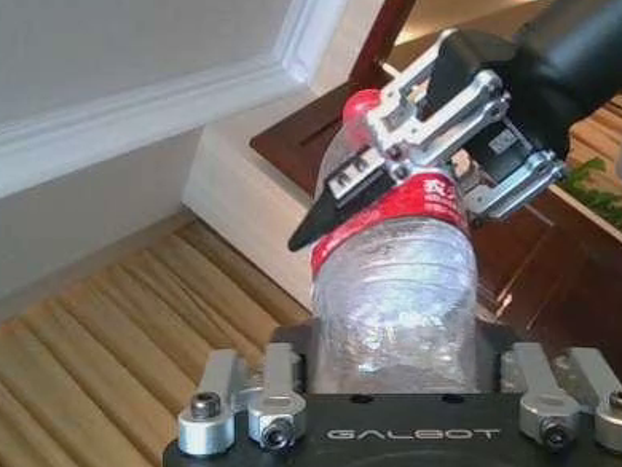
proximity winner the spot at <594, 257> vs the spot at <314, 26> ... The spot at <594, 257>
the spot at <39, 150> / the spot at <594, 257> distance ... 5.9 ft
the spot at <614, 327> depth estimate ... 6.7 ft
